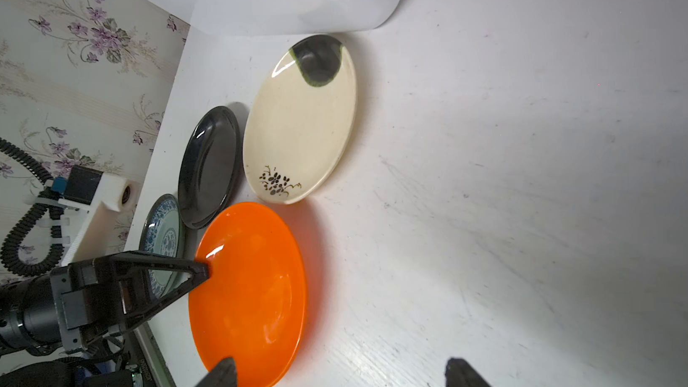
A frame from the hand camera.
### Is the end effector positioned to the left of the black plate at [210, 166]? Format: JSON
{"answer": false}

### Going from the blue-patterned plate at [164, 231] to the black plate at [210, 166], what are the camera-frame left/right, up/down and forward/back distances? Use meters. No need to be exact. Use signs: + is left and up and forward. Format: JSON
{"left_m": -0.10, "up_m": 0.09, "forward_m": -0.07}

